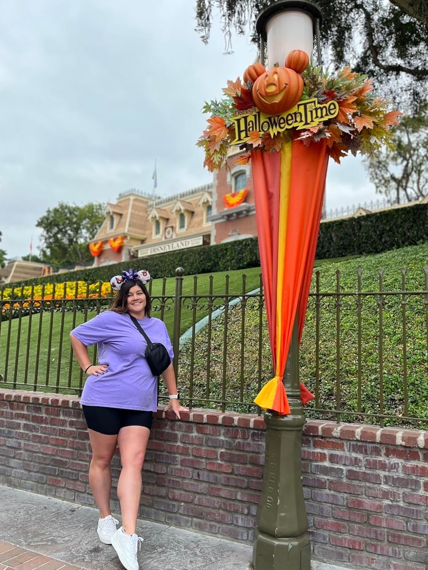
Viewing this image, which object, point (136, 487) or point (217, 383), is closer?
point (136, 487)

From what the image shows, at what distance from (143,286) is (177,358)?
978 millimetres

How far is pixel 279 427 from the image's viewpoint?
2.94 metres

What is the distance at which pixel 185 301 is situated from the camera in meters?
4.33

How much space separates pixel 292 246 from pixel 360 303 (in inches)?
28.0

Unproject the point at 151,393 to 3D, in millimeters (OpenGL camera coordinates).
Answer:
(-460, -799, -3336)

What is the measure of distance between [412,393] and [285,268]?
2.13 metres

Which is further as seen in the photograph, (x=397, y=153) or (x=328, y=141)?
(x=397, y=153)

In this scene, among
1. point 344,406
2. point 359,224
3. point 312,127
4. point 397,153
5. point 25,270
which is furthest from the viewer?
point 25,270

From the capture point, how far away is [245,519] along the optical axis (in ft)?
11.1

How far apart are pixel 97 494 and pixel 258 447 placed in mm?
1237

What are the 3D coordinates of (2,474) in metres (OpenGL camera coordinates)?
(-2.22, -1.99, -4.75)

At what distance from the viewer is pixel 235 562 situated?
3089 mm

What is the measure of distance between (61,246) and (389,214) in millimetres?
43527

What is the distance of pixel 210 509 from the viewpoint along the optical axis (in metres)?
3.55

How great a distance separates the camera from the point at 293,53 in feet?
9.72

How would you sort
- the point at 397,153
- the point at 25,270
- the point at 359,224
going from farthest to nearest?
the point at 25,270, the point at 397,153, the point at 359,224

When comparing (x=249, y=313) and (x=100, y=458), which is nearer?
(x=100, y=458)

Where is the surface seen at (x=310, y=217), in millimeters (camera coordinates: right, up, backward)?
(657, 455, -3054)

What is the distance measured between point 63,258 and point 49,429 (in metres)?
50.1

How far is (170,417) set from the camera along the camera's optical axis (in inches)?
150

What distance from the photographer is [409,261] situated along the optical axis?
29.4ft

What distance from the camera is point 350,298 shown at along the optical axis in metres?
6.93
